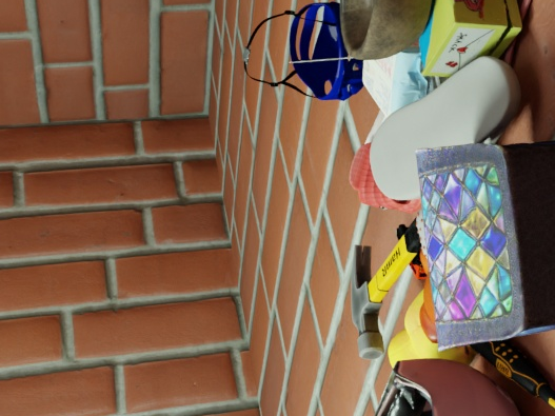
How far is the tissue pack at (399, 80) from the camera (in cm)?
128.4
